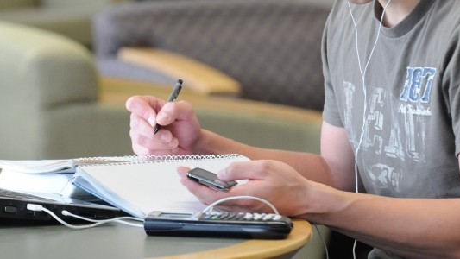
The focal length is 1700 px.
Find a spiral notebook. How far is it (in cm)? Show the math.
Position in the image: (149, 183)
Endpoints: (73, 183), (248, 159)
Size in the image = sqrt((248 - 73)^2 + (183 - 159)^2) = 177 px
Real size: about 23.0 cm
Depth = focal length * real size / size in the image = 1700 * 23.0 / 177 = 220.9 cm
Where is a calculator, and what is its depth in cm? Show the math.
Position in the image: (219, 225)
Endpoints: (143, 224), (292, 227)
Size in the image = sqrt((292 - 143)^2 + (227 - 224)^2) = 149 px
Real size: about 18.1 cm
Depth = focal length * real size / size in the image = 1700 * 18.1 / 149 = 206.5 cm
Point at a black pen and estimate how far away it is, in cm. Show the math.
Position in the image: (171, 99)
Endpoints: (154, 134), (180, 79)
Size in the image = sqrt((180 - 154)^2 + (134 - 79)^2) = 61 px
Real size: about 8.7 cm
Depth = focal length * real size / size in the image = 1700 * 8.7 / 61 = 242.5 cm
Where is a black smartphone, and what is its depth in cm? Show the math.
Position in the image: (210, 180)
Endpoints: (188, 172), (231, 186)
Size in the image = sqrt((231 - 188)^2 + (186 - 172)^2) = 45 px
Real size: about 5.7 cm
Depth = focal length * real size / size in the image = 1700 * 5.7 / 45 = 215.3 cm
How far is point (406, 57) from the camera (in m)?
2.327
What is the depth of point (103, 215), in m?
2.181
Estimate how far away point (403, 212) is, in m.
2.184
